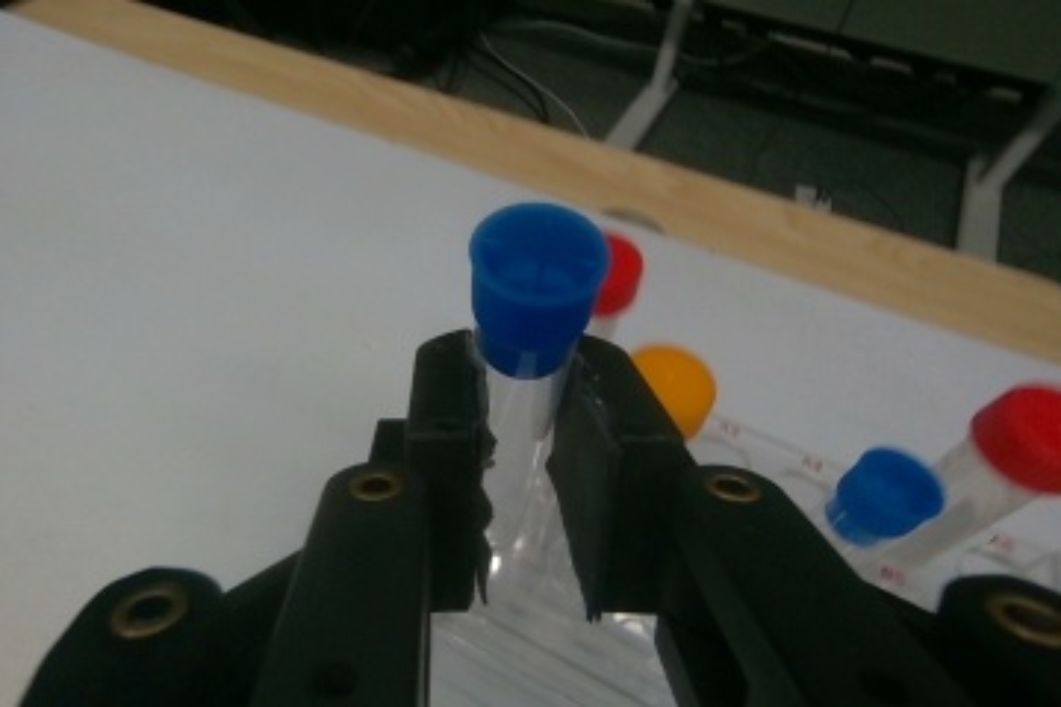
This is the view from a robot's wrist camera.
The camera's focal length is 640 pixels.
What's the z-distance of the blue cap at 537,245 from the camera (cm)? -> 6.9 cm
Quick check: width of the blue cap at 537,245 (cm)? -> 1.3 cm
